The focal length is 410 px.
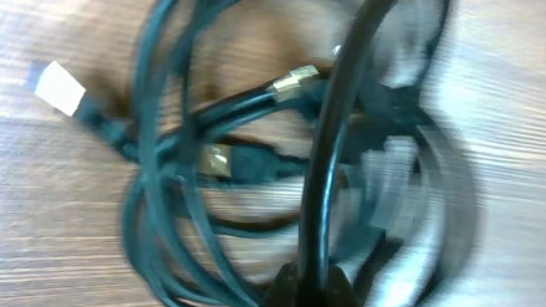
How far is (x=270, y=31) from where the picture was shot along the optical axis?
0.16 meters

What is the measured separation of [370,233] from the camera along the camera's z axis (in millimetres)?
202

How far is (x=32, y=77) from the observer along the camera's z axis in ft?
0.46

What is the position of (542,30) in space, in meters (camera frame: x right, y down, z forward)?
(0.148, -0.068, 0.205)

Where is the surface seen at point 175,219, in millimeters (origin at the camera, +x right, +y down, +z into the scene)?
(-39, 27, 170)

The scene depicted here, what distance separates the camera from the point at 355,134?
0.17m

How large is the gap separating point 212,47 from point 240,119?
0.096 feet

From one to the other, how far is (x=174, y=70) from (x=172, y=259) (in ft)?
0.26

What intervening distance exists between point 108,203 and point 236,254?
61mm

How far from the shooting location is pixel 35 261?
0.16m

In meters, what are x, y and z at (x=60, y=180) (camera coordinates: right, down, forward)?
(-0.076, 0.010, 0.154)

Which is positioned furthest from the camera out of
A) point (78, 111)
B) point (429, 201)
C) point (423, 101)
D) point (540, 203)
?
point (540, 203)

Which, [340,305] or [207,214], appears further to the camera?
[207,214]

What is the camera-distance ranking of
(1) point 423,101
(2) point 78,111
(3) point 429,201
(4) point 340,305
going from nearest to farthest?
(4) point 340,305 < (2) point 78,111 < (1) point 423,101 < (3) point 429,201

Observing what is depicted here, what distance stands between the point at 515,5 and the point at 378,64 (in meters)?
0.09

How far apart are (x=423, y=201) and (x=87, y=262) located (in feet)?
0.54

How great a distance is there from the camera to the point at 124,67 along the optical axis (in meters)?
0.15

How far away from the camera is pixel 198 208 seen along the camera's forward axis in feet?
0.55

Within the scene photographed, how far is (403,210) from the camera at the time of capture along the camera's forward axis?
21.1cm

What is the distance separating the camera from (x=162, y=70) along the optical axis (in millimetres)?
149

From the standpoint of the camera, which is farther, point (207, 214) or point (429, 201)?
point (429, 201)

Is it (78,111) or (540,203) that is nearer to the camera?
(78,111)

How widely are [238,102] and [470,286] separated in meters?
0.21
